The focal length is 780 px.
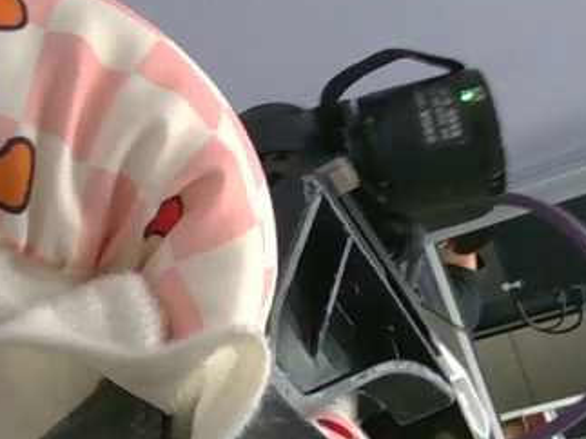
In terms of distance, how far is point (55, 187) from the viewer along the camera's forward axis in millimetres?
125

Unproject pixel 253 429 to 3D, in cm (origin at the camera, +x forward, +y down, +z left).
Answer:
(9.0, 2.4, 0.5)

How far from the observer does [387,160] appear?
0.321 meters

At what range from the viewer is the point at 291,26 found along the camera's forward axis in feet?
2.260

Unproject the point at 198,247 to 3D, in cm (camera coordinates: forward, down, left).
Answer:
(12.2, 0.4, 1.5)

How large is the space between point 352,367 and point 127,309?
0.133 m

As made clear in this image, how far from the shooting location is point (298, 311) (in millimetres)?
208

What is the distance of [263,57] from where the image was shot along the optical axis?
705mm

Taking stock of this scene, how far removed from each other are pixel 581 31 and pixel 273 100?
275mm

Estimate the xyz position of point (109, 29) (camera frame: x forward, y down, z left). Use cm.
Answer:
(13.2, -3.2, 3.2)

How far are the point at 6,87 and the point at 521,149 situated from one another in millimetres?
729

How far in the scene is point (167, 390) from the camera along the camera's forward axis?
98mm

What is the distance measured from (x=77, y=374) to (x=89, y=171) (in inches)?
1.40

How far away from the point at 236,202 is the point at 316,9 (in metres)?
0.583

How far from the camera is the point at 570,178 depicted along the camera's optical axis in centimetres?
80.7

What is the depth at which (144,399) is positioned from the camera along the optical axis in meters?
0.099

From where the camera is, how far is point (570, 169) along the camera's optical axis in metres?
0.805

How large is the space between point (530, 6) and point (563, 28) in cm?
3.9
